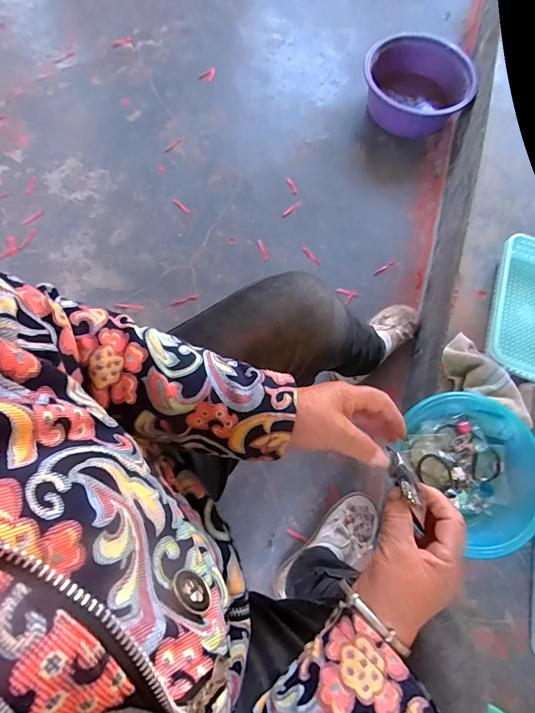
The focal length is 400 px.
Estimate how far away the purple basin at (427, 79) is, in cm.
107.3
